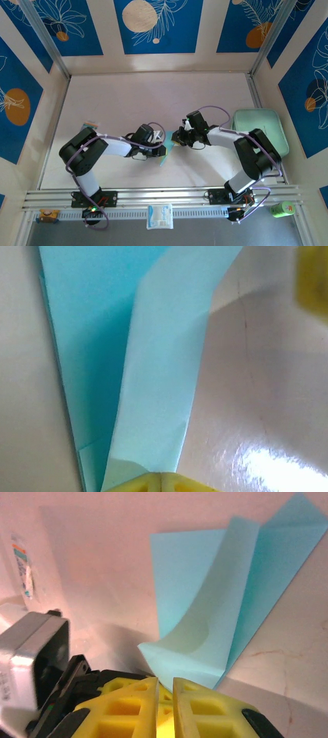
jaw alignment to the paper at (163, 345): Right 0.001m and up 0.040m.
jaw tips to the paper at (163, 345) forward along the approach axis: 0.018m.
